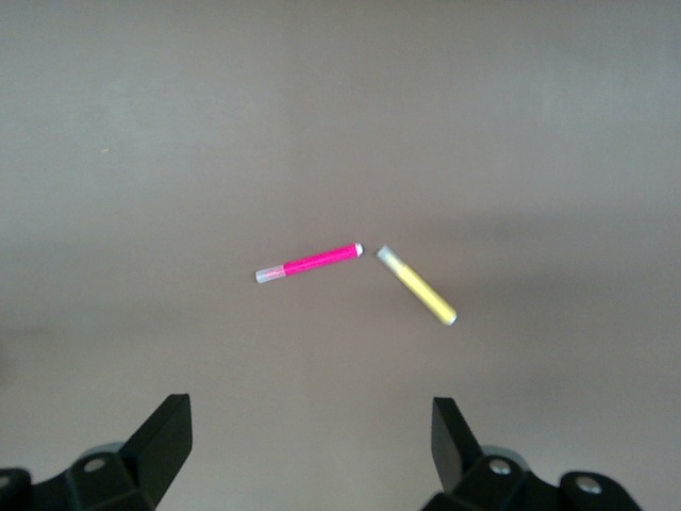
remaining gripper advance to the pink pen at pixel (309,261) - 13.5 inches.
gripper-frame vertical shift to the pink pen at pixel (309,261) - Up by 0.6 inches.
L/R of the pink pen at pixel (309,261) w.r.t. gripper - Left.
